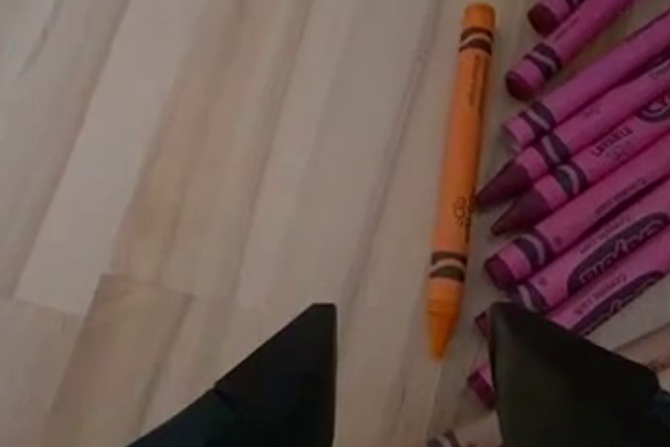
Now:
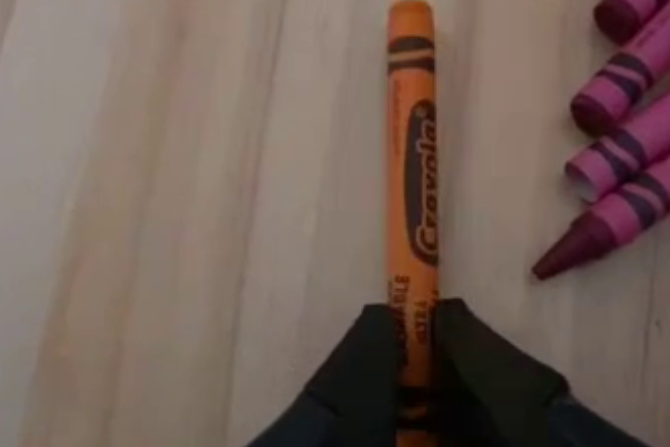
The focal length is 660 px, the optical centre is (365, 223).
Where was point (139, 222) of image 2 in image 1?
[205, 130]
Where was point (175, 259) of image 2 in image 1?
[226, 155]
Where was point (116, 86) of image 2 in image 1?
[199, 42]
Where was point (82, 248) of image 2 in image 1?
[166, 144]
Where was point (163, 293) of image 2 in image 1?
[216, 176]
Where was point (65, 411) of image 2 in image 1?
[145, 245]
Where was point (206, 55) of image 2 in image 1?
[260, 26]
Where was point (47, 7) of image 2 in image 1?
out of view
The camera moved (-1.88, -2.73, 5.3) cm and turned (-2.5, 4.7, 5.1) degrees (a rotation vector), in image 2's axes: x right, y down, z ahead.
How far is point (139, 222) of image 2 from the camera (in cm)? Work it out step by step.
In image 1: (205, 130)
Lens distortion: small
With the camera's turn undone = (205, 130) rotated by (2.5, -4.7, -5.1) degrees = (136, 115)
Parallax in y = 115 - 222 = -107 px
Pixels from centre = 115 - 223 = -108 px
Depth = (focal length × move down - pixels from centre × move ahead) / parallax = (660 × (-2.73) - (-108) × 5.3) / (-107) = (-1801.8 - (-572.4)) / (-107) = -1229.4 / (-107) = 11.5 cm
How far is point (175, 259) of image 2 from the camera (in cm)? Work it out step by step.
In image 1: (226, 155)
Lens distortion: small
With the camera's turn undone = (226, 155) rotated by (2.5, -4.7, -5.1) degrees = (161, 139)
Parallax in y = 139 - 259 = -120 px
Pixels from centre = 139 - 223 = -84 px
Depth = (focal length × move down - pixels from centre × move ahead) / parallax = (660 × (-2.73) - (-84) × 5.3) / (-120) = (-1801.8 - (-445.2)) / (-120) = -1356.6 / (-120) = 11.3 cm
